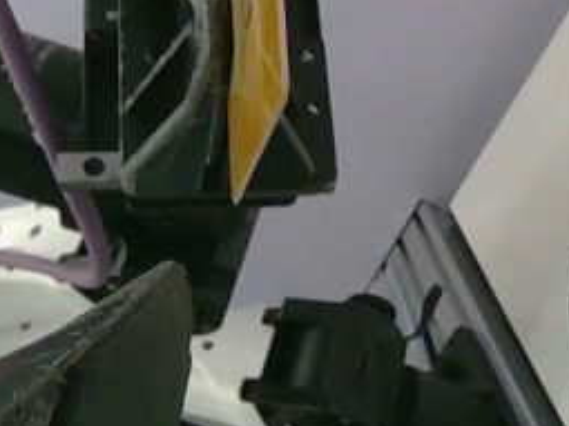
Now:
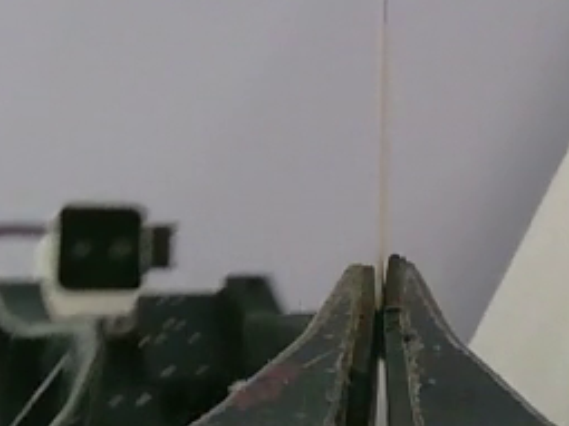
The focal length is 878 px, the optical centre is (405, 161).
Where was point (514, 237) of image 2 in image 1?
out of view
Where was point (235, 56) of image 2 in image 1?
out of view
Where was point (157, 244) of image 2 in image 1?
moved
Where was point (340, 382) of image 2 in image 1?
on the gripper
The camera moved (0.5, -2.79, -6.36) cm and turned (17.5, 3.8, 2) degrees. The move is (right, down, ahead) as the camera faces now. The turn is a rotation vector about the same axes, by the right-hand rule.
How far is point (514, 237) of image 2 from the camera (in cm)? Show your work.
In image 1: out of view, so can't triangulate
Depth ~ 87.2 cm
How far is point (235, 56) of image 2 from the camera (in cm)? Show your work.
In image 1: out of view, so can't triangulate
Depth ~ 80.1 cm
